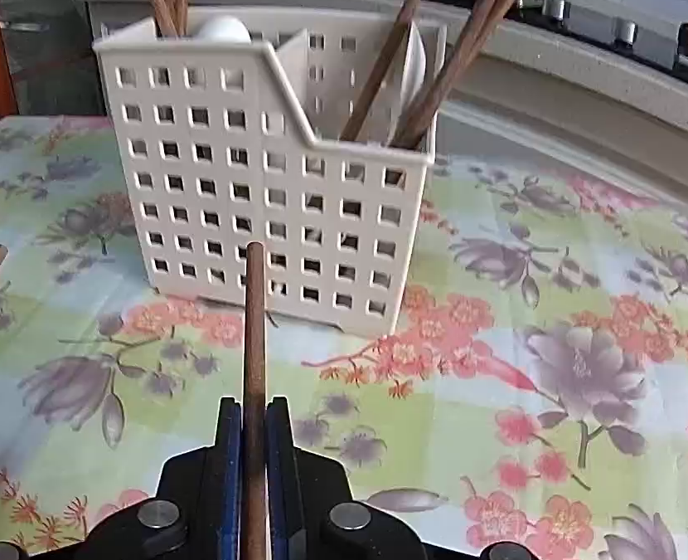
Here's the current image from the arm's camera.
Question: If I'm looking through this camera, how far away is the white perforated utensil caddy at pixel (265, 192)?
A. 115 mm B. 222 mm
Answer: B

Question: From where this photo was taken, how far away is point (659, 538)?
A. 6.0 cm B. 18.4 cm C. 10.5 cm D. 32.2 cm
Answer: B

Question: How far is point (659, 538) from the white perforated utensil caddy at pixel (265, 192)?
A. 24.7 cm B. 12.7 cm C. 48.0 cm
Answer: A

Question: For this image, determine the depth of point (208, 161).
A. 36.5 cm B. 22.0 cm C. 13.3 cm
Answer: B

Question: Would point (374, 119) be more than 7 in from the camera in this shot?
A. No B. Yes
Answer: B

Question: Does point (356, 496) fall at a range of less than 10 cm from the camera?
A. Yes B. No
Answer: B

